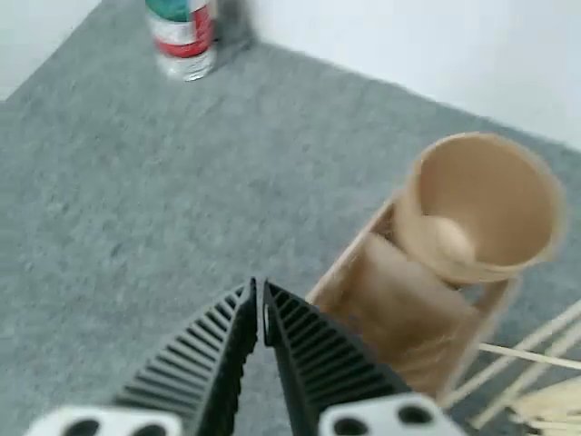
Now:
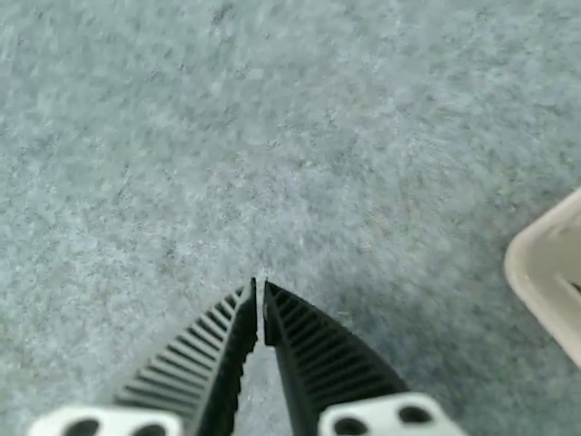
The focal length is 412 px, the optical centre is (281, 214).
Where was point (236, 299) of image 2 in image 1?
on the gripper
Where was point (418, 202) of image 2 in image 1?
hidden
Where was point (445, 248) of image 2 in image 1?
hidden
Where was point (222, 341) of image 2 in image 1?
on the gripper
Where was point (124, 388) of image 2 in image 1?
on the gripper
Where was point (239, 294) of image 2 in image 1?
on the gripper
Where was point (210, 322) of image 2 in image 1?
on the gripper
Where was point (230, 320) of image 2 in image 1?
on the gripper
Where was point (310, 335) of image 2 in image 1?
on the gripper
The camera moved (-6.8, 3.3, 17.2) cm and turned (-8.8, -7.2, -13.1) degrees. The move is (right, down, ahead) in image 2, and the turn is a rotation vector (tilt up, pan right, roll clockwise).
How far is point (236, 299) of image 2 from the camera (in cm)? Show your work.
Match in image 1: it moves with the camera, so can't triangulate
Depth ≈ 11.8 cm
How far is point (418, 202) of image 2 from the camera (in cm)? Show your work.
Match in image 1: hidden, so can't triangulate
Depth ≈ 16.9 cm
